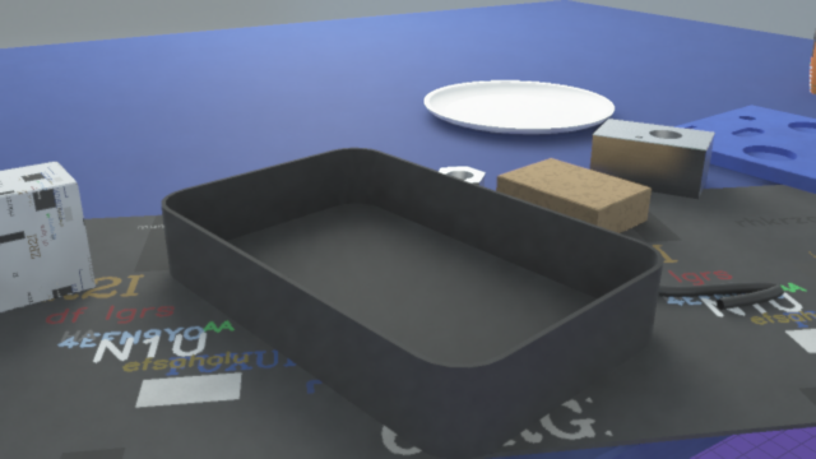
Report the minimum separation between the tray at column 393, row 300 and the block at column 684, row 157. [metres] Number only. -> 0.153
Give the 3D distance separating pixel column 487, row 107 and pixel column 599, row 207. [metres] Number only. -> 0.327
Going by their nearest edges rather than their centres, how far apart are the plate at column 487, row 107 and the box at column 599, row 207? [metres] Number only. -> 0.120
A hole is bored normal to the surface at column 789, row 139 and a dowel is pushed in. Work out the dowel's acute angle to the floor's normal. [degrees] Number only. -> 0
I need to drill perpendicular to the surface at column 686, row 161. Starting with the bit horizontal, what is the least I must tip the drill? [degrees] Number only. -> 0
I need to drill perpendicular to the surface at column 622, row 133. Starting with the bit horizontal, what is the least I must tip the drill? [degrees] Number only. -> 88
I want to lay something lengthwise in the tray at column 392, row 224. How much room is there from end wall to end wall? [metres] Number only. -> 0.237
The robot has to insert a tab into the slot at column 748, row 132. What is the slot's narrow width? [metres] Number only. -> 0.018
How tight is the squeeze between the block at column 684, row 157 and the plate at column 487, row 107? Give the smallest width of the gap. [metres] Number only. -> 0.070
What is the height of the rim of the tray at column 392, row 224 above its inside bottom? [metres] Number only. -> 0.040
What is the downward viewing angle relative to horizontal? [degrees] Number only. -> 24
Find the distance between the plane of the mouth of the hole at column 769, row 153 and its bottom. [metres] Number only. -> 0.006
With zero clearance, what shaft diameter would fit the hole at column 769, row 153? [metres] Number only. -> 0.041
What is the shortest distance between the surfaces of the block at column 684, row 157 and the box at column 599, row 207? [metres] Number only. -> 0.035
